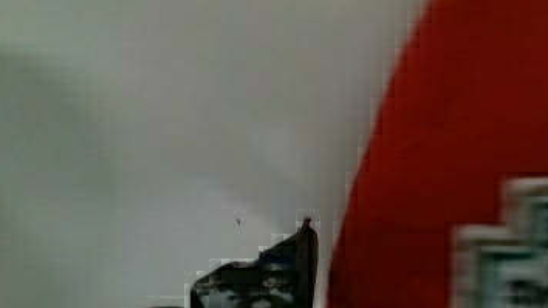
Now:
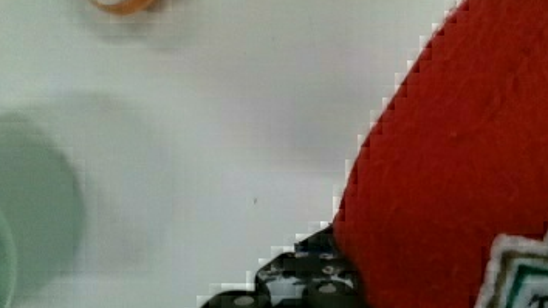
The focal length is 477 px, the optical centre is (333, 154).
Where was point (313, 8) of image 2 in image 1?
out of view
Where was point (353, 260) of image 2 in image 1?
on the gripper
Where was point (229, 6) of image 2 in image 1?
out of view
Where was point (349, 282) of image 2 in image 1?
on the gripper
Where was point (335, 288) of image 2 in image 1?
on the gripper
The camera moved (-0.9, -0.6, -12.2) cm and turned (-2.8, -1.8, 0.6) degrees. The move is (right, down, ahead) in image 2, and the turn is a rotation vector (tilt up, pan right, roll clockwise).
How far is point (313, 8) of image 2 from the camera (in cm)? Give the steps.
In image 1: out of view, so can't triangulate
Depth ≈ 30.9 cm
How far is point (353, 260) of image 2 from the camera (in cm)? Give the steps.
In image 1: it moves with the camera, so can't triangulate
Depth ≈ 12.1 cm
